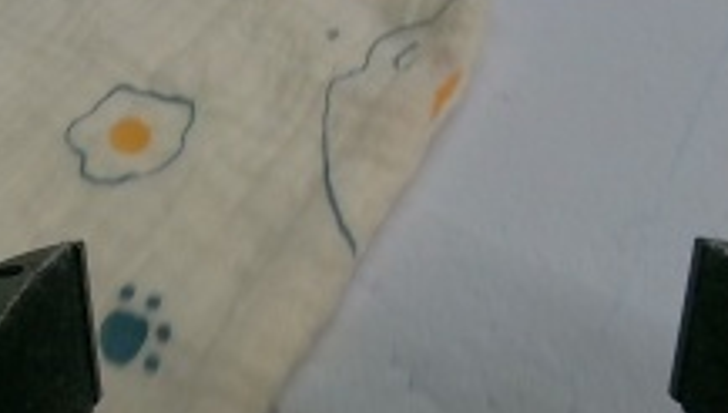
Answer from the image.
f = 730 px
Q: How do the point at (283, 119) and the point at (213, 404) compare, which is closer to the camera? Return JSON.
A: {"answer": "point at (213, 404)"}
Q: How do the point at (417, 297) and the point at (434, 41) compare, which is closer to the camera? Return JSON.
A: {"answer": "point at (417, 297)"}
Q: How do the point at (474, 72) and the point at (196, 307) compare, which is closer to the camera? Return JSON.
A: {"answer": "point at (196, 307)"}
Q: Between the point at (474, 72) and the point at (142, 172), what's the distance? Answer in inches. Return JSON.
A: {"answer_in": 3.1}
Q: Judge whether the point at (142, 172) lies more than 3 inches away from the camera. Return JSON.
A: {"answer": true}
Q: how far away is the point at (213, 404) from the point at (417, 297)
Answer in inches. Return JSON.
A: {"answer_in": 1.7}
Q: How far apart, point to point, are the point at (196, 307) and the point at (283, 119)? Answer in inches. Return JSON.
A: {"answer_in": 2.0}
